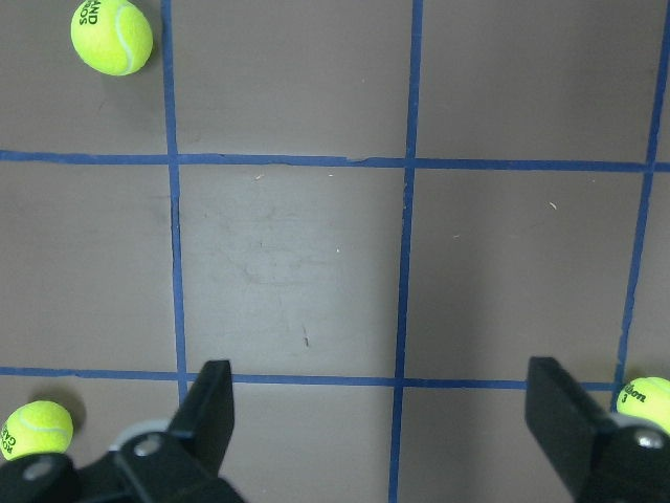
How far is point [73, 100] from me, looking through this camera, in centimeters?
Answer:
approximately 48.5 centimeters
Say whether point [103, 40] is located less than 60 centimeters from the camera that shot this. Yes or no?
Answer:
yes
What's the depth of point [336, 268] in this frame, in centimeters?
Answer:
approximately 51.6 centimeters
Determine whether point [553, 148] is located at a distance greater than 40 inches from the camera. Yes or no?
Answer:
no
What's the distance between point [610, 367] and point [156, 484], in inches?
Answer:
approximately 22.0 inches
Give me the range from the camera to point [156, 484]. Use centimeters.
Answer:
approximately 8.6 centimeters
